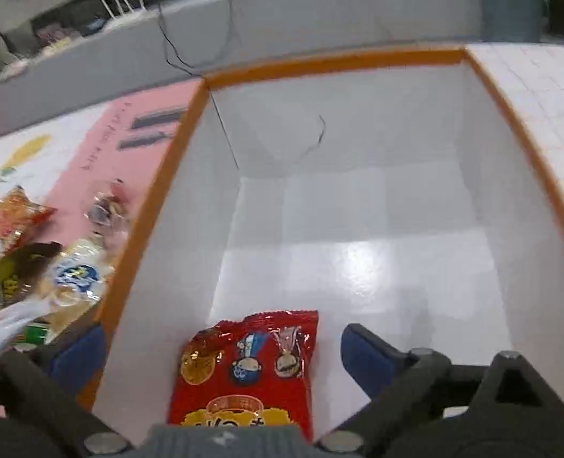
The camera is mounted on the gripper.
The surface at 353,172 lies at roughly 356 mm from the camera.
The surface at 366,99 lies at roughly 304 mm from the camera.
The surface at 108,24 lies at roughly 1423 mm from the camera.
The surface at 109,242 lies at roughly 331 mm from the camera.
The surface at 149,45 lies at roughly 1410 mm from the camera.
